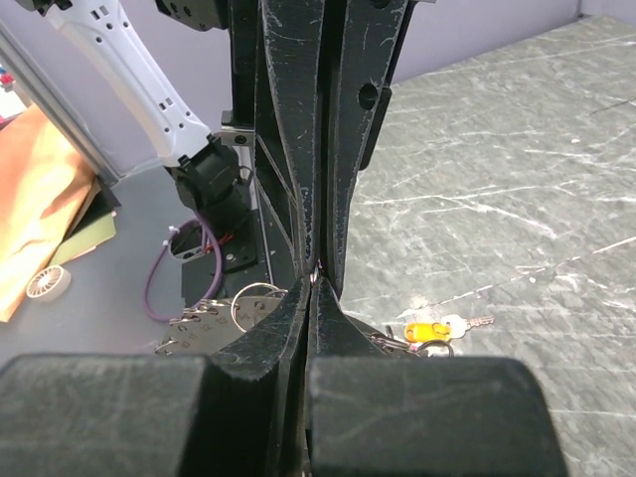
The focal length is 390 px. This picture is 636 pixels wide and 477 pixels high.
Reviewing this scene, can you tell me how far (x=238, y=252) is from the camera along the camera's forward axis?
561 millimetres

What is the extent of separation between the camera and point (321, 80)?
144 mm

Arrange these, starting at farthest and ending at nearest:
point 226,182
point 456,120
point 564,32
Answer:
point 564,32 > point 456,120 > point 226,182

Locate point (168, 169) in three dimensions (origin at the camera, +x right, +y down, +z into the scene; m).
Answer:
(-0.205, -0.088, 0.508)

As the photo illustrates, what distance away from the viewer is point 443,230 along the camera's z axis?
507mm

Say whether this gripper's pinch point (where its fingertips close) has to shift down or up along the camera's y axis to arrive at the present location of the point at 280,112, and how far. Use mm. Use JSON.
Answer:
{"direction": "up", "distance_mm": 63}

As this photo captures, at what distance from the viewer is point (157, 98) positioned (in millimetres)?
450

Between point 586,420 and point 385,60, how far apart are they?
1.159ft

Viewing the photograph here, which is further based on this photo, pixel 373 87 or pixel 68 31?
pixel 68 31

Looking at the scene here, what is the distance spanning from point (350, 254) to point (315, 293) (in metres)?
0.40

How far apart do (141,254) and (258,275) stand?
0.732 ft

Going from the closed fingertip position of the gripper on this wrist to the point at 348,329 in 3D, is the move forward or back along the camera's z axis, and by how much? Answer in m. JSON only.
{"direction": "back", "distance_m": 0.057}

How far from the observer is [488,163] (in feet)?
1.86

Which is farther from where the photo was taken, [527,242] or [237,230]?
[237,230]

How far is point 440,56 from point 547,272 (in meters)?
0.56

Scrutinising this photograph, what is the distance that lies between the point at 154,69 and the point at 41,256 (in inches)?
16.69

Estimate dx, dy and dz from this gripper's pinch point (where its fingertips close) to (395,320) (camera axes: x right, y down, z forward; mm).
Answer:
(83, 75, 289)

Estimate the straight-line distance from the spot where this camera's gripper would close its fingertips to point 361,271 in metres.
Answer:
0.35

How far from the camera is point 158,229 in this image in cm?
65.6

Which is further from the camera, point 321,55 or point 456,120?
point 456,120

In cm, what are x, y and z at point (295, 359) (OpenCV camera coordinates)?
(-0.6, 2.3, 7.4)

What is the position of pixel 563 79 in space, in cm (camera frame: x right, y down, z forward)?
(40.7, -26.9, 65.9)

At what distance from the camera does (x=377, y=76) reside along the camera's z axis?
0.471 ft

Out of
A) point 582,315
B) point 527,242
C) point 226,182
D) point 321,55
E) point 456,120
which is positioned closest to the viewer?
point 321,55

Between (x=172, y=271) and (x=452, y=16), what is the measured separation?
2.310 feet

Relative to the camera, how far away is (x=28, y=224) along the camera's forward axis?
68.8cm

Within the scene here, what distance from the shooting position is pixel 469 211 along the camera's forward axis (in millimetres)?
517
